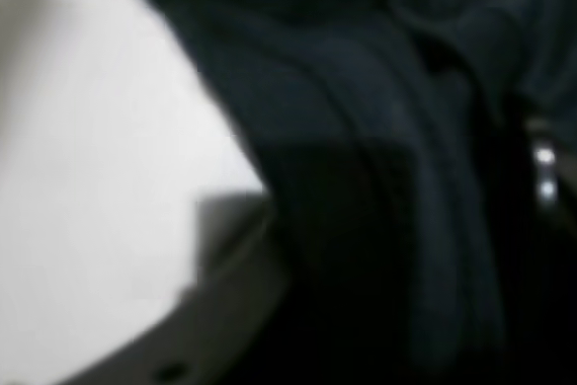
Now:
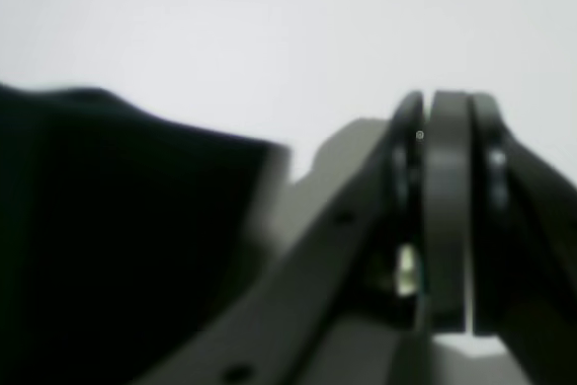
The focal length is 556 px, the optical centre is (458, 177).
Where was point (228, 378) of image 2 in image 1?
on the gripper
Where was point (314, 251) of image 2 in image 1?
on the gripper
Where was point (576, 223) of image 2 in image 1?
on the gripper
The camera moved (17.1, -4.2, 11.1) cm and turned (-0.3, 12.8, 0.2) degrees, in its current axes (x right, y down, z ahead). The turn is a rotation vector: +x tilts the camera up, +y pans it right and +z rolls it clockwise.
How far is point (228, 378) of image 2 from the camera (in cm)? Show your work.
Match in image 1: it moves with the camera, so can't triangulate
Depth ≈ 5.7 cm
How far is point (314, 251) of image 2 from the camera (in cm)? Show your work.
Match in image 1: it moves with the camera, so can't triangulate
Depth ≈ 7.6 cm
